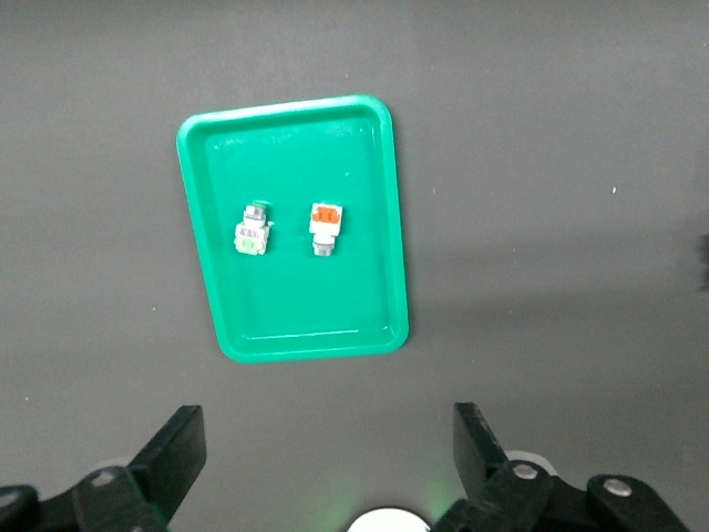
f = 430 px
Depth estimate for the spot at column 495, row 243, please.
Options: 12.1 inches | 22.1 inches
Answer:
22.1 inches
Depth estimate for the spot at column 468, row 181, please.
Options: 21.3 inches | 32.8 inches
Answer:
21.3 inches
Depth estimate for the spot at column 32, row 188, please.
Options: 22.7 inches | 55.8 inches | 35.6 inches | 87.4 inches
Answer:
22.7 inches
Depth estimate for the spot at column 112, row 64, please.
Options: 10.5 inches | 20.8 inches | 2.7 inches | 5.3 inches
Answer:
20.8 inches
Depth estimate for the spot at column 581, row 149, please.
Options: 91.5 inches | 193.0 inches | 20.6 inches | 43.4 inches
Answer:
20.6 inches
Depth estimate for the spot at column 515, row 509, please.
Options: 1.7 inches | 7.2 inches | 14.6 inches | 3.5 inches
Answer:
3.5 inches
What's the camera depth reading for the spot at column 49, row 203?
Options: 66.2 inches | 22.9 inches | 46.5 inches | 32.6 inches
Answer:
22.9 inches
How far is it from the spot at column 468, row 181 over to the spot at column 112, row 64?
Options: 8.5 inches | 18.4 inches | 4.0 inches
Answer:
18.4 inches
